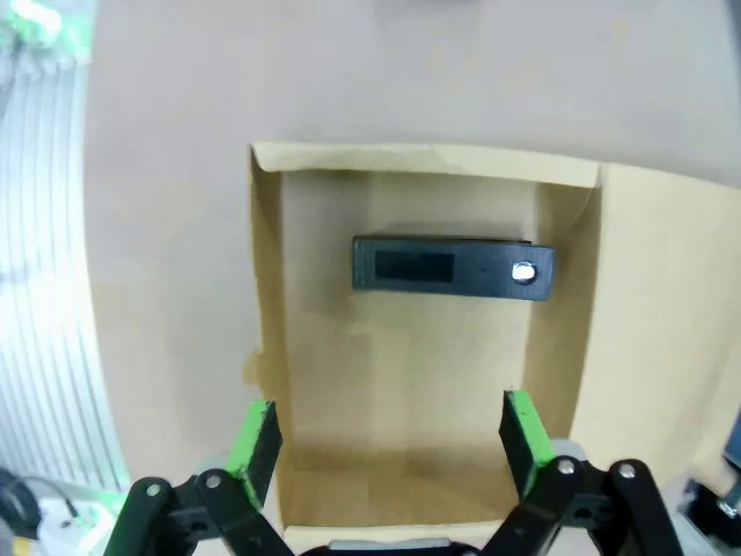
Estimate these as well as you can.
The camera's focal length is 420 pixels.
- The stapler at (452,268): how wide?
- ~35 millimetres
- Measure the stapler at (452,268) for me, longest side.
- ~129 millimetres
- Report the depth value at the stapler at (452,268).
- ~255 millimetres
- How far is the stapler at (452,268) away from the box at (269,348)?
- ~121 millimetres
